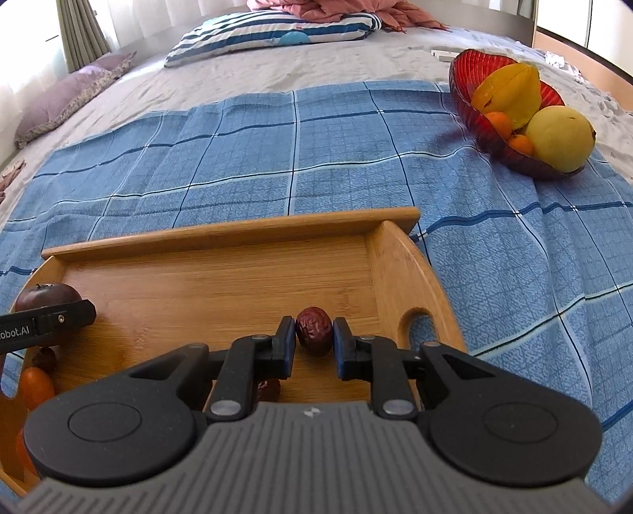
wrinkled red date visible = yes
blue checked cloth pixel = column 237, row 158
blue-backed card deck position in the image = not visible
pixel column 539, row 336 z-depth = 0.150 metres
pixel column 175, row 105 distance to camera = 0.502 metres
